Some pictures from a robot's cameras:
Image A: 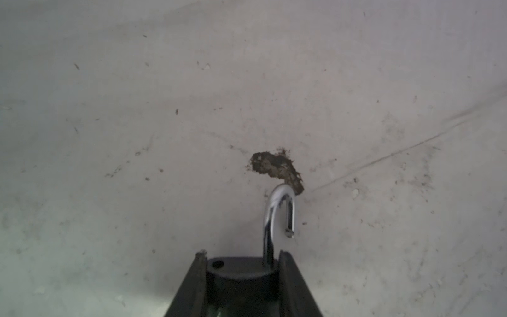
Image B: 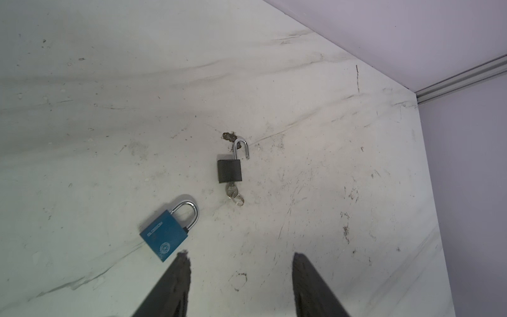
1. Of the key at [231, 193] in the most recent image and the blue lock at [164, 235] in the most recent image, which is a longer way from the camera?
the key
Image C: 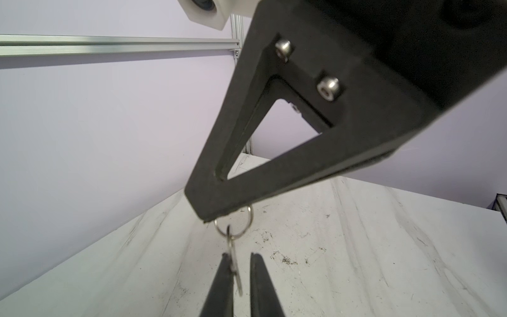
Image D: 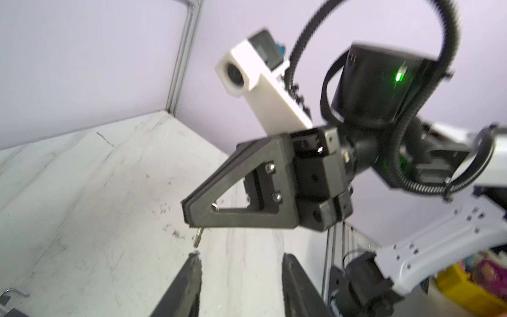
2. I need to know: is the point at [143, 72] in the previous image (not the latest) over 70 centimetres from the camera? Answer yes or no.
no
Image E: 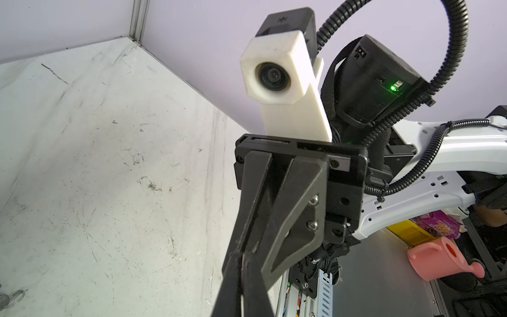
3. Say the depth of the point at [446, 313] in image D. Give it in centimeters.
about 64.2 centimetres
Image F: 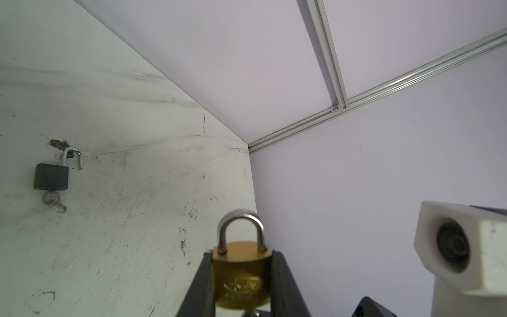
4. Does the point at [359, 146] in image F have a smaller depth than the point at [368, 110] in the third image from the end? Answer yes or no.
no
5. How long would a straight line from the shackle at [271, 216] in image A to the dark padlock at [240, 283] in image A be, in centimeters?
about 3.3 centimetres
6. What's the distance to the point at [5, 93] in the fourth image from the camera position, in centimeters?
about 38.7 centimetres
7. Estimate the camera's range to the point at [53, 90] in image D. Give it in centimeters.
about 45.8 centimetres
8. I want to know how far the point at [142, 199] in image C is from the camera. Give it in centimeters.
about 57.5 centimetres
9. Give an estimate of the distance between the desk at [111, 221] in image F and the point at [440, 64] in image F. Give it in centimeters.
about 92.4 centimetres
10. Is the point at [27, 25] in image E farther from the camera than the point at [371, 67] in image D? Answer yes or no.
yes
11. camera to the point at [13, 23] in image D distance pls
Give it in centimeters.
about 34.6 centimetres
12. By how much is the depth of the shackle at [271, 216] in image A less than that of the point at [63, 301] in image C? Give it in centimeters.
25.0 centimetres
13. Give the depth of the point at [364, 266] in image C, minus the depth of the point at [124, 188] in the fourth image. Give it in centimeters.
-8.8 centimetres
